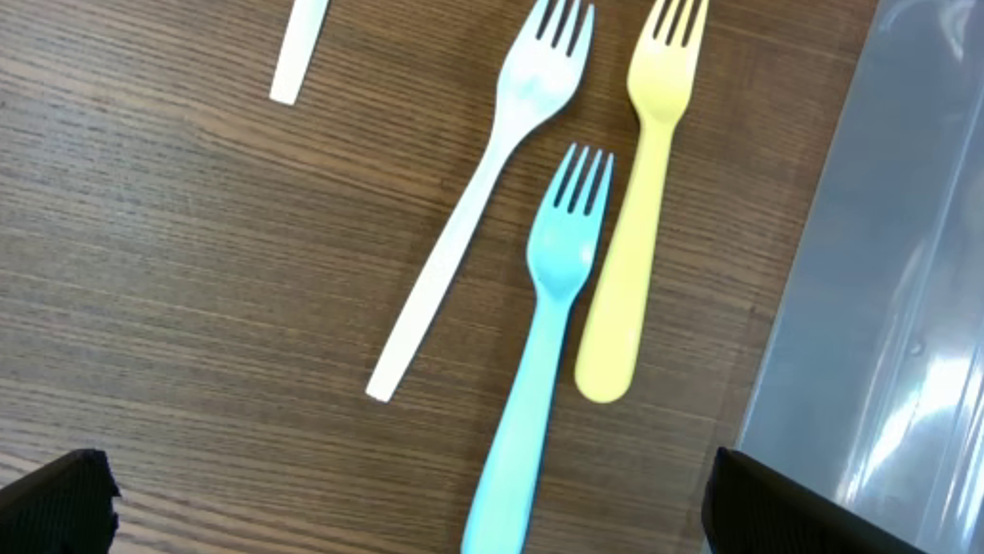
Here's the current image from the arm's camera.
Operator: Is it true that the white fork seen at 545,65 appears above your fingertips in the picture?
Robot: yes
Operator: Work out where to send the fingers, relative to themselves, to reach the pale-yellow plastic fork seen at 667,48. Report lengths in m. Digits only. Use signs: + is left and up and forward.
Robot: -0.097, 0.042, 0.174
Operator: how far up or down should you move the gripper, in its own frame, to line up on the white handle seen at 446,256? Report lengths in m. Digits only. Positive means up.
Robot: -0.026
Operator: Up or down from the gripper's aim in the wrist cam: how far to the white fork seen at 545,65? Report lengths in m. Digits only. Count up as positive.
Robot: 0.038
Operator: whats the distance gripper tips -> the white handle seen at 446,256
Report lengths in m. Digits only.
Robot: 0.136
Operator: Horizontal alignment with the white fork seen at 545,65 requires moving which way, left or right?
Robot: right
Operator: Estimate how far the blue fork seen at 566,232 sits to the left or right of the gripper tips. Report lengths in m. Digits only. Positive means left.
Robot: -0.057
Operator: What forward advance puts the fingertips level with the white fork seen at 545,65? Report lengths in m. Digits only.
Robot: 0.156
